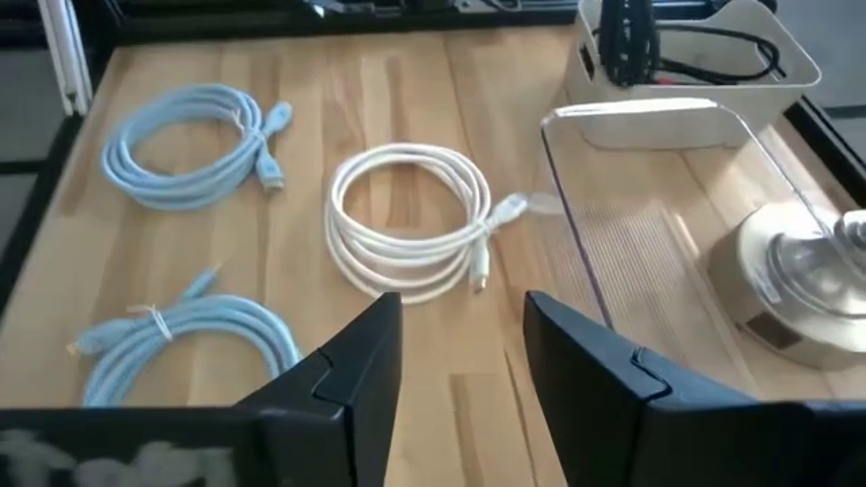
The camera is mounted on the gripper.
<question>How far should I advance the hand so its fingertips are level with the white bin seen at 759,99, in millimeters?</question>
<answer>Close to 317 millimeters.</answer>
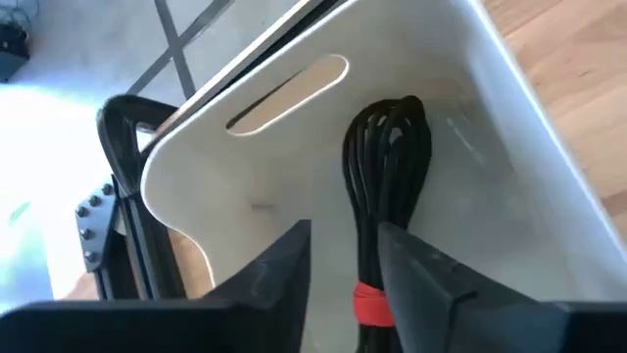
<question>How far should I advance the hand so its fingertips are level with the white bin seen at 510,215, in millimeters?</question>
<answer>Close to 33 millimeters.</answer>
